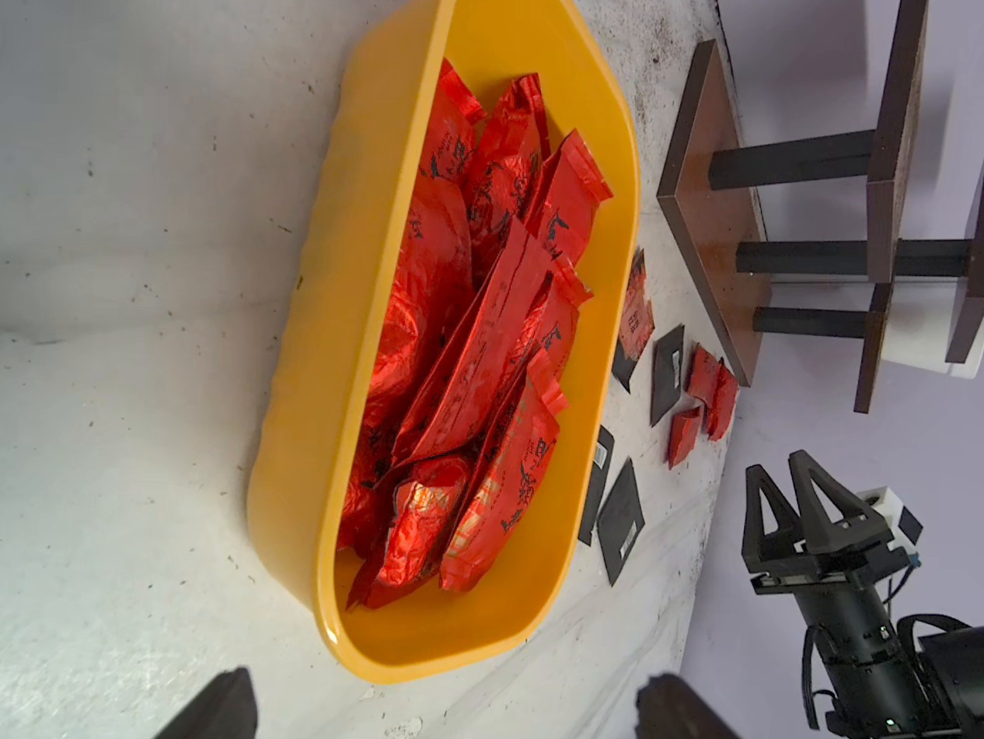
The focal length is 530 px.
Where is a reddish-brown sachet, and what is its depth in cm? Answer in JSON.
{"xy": [458, 110], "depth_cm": 22.4}
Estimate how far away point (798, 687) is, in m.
0.70
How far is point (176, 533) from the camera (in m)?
0.18
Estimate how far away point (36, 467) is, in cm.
14.7
